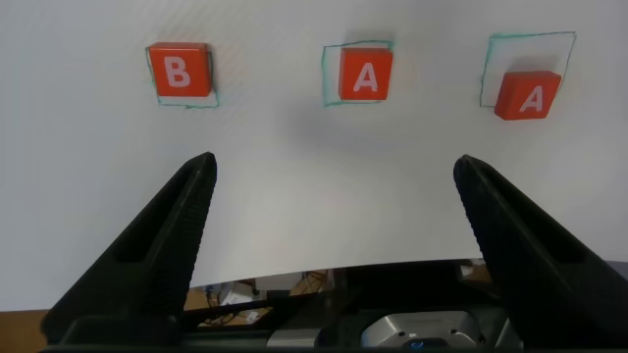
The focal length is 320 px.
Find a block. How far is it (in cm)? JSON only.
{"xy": [528, 89], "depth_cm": 20.4}
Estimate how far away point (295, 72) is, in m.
0.20
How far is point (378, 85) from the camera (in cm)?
19.7
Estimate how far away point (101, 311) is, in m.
0.06
